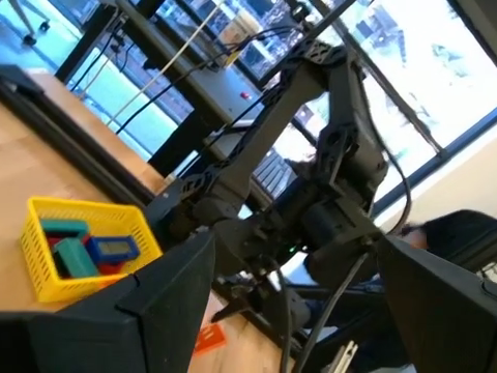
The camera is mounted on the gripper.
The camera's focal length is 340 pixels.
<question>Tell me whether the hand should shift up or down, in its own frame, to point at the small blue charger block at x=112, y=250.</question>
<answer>down</answer>
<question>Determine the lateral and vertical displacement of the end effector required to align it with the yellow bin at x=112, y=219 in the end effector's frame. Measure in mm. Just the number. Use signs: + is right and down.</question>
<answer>(-222, 141)</answer>
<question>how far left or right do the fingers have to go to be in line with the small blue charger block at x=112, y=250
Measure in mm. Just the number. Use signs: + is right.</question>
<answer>-208</answer>
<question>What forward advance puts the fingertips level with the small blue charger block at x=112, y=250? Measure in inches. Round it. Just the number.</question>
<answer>11</answer>
